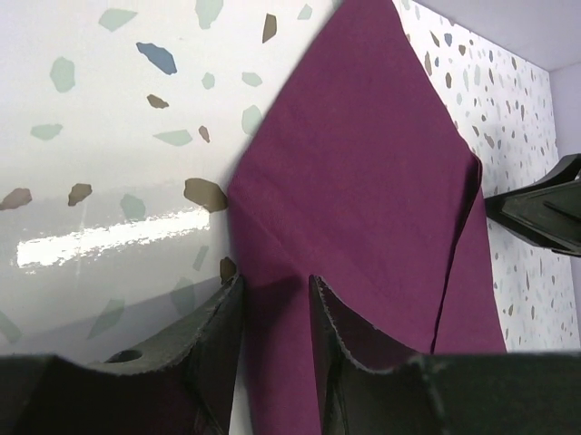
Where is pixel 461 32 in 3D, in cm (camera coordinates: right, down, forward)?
(16.7, -19.0, 35.3)

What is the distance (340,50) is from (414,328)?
18.8 centimetres

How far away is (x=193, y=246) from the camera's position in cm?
14.0

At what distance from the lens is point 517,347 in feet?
1.344

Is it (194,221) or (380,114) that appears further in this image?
(380,114)

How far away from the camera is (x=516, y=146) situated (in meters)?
0.460

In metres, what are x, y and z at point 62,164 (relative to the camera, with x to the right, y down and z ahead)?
(-0.074, -0.018, 0.111)

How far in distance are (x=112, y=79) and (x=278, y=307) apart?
0.369ft

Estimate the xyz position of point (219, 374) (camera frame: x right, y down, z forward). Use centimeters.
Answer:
(-2.0, 4.0, 9.0)

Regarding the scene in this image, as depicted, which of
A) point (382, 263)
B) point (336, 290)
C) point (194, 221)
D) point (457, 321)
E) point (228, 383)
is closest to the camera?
point (228, 383)

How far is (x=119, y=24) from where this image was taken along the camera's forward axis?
0.126 m

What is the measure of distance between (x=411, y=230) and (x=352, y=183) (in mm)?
72

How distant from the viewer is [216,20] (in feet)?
0.506

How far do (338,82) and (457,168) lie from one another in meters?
0.162

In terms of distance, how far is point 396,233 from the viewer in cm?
23.9

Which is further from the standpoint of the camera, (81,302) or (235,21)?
(235,21)

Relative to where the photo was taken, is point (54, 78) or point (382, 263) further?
point (382, 263)

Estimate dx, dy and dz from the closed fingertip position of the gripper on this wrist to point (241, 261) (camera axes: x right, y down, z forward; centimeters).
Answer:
(-1.6, -0.7, 0.5)

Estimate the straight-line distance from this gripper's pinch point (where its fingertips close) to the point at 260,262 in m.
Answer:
0.013

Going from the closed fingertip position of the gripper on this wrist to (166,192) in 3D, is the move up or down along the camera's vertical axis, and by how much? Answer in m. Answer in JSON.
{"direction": "up", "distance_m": 0.035}

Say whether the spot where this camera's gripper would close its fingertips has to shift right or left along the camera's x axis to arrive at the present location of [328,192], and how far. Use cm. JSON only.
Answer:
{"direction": "right", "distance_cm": 2.5}

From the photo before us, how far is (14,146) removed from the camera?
103 mm

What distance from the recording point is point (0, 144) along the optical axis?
0.101 meters

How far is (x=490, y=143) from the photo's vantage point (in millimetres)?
390

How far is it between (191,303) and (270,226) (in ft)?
0.160

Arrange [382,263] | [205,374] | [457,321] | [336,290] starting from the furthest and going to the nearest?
1. [457,321]
2. [382,263]
3. [336,290]
4. [205,374]

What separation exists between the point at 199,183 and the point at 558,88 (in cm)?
73.7
